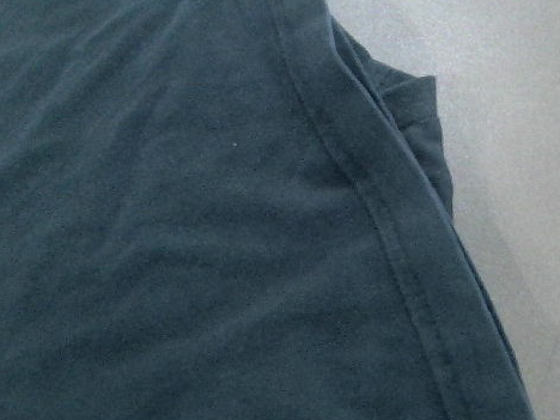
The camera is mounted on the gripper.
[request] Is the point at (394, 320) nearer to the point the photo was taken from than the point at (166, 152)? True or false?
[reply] True
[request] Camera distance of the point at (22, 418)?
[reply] 17.9 cm
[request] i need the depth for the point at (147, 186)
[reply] 20.3 cm
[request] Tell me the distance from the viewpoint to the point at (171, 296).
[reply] 18.5 cm
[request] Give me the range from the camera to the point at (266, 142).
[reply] 20.2 cm
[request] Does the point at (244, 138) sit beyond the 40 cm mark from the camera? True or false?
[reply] False
